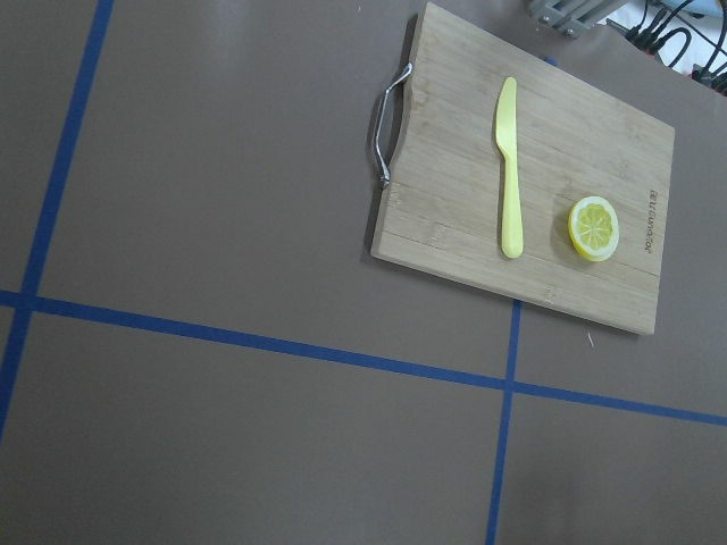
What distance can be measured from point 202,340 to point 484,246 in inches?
10.09

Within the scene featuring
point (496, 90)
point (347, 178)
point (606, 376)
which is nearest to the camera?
point (347, 178)

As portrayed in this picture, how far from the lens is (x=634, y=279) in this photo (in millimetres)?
552

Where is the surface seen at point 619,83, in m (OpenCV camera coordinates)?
(0.282, -0.212, 0.582)

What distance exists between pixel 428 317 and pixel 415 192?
0.11m

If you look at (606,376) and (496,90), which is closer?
(496,90)

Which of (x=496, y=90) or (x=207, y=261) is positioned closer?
(x=207, y=261)

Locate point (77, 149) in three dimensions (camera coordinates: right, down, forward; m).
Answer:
(-0.202, -0.089, 0.372)

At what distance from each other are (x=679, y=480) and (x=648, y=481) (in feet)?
0.16

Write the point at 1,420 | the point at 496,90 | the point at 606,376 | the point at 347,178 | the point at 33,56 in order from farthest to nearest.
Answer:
the point at 606,376 → the point at 496,90 → the point at 347,178 → the point at 33,56 → the point at 1,420

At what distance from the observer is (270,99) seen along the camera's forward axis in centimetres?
42.9

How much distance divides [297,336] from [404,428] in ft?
0.41

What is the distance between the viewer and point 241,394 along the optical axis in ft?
1.32

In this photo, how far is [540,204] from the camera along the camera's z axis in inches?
20.03

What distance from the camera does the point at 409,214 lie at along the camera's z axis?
452mm

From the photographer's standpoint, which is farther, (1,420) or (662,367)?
(662,367)

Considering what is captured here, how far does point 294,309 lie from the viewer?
42.3 cm

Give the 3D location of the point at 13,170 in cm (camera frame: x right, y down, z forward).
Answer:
(-23.7, -7.1, 35.5)

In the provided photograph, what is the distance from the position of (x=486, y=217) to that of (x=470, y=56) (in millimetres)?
152

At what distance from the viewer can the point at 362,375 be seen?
17.39 inches

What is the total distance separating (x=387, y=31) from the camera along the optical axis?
47.7 cm

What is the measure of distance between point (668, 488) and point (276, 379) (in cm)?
45.1

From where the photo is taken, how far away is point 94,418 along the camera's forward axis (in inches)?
14.28
